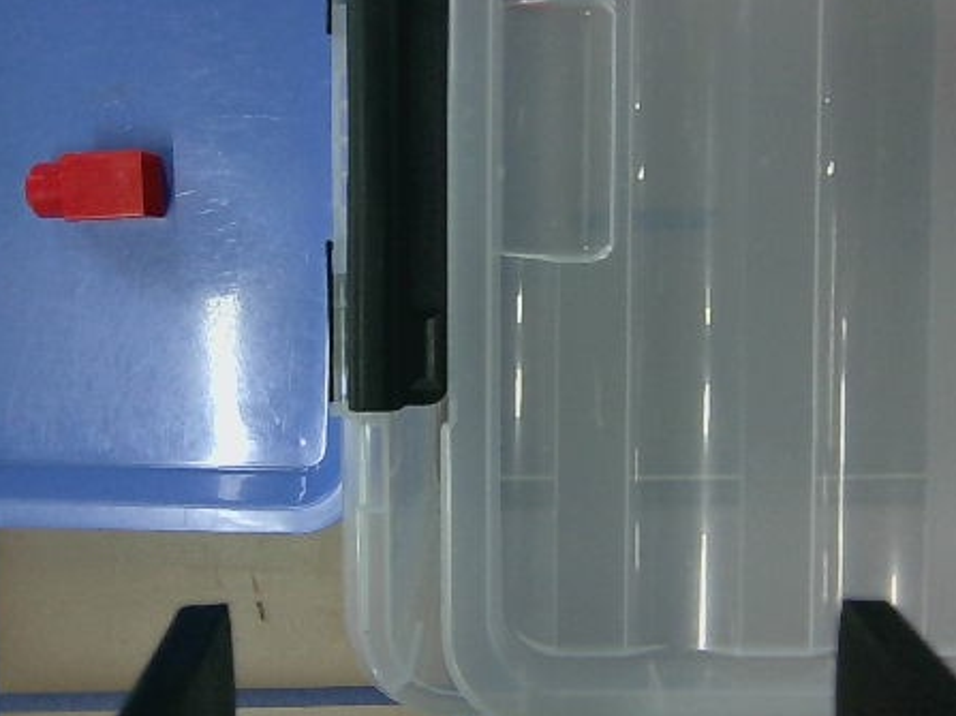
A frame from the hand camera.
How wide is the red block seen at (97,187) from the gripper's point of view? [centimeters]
Maybe 3.2 centimeters.

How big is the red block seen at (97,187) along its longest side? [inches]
close to 2.5 inches

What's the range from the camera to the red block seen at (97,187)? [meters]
Approximately 0.458 meters.

